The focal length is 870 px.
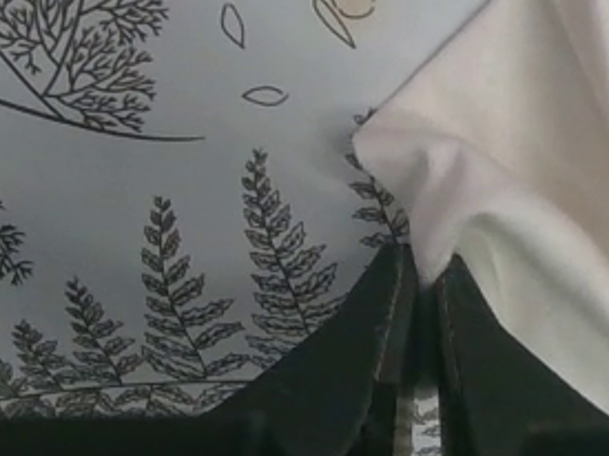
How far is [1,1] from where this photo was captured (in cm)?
13.6

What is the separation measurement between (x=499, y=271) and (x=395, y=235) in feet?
0.063

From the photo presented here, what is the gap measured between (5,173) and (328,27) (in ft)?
0.187

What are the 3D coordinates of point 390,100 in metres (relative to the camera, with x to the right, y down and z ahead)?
(0.014, -0.021, 0.140)

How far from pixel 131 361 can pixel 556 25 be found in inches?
3.64

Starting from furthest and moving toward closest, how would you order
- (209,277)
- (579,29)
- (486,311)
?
(209,277) > (579,29) > (486,311)

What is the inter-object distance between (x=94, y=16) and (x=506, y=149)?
0.069m

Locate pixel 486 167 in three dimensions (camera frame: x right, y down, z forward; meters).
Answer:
(0.030, -0.010, 0.139)

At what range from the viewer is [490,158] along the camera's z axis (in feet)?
0.460

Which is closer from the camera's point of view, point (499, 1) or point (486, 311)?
point (486, 311)

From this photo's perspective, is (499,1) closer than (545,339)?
Yes

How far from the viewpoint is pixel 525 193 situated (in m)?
0.140

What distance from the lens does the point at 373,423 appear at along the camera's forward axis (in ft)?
0.290

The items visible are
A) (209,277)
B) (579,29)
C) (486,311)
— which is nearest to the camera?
(486,311)

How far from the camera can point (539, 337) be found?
0.154 m

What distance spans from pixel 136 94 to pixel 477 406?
3.23 inches

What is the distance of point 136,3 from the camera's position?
0.136m

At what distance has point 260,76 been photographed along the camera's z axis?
0.459 ft

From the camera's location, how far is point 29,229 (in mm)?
150

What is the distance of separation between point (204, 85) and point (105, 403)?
0.199 feet

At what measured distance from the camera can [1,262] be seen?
152 mm

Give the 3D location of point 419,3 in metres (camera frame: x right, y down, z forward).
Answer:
(0.018, -0.036, 0.135)

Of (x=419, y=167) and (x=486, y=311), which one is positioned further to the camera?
(x=419, y=167)
